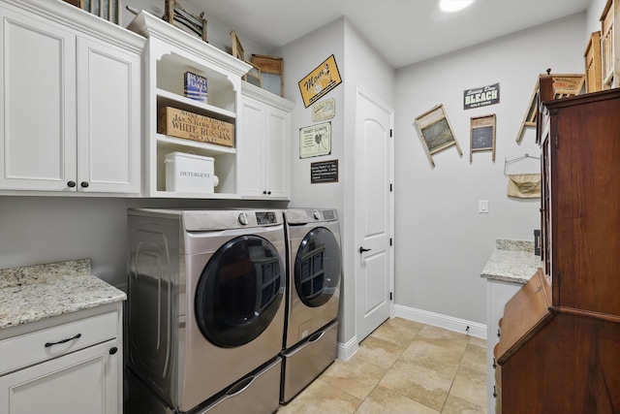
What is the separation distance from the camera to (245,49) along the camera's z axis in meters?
2.54

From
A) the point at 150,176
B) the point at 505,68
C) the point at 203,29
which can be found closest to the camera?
the point at 150,176

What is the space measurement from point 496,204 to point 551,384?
1929 mm

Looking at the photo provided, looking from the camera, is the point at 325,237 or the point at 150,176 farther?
the point at 325,237

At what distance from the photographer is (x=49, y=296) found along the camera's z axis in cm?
125

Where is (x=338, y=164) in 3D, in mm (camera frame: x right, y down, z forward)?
(235, -350, 2281)

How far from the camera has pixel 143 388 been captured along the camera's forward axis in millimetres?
1496

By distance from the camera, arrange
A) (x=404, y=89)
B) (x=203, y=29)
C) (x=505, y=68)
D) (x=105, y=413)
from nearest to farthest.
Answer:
(x=105, y=413) → (x=203, y=29) → (x=505, y=68) → (x=404, y=89)

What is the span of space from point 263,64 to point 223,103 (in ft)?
2.20

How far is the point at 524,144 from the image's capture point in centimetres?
242

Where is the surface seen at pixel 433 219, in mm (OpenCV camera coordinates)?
(1285, 131, 2893)

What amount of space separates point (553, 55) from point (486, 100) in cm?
54

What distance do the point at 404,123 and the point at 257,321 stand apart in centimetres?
254

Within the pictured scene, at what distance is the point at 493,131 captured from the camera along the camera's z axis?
2.54 metres

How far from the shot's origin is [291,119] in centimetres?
258

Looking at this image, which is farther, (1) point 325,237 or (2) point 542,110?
(1) point 325,237

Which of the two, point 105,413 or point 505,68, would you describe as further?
point 505,68

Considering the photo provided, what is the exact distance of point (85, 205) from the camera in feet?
5.47

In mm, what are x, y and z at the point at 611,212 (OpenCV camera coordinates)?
(940, 18, 866)

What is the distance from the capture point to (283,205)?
273 cm

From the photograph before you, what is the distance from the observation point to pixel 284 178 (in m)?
2.54

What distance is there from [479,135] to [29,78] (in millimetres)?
3174

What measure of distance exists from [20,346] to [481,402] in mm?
2409
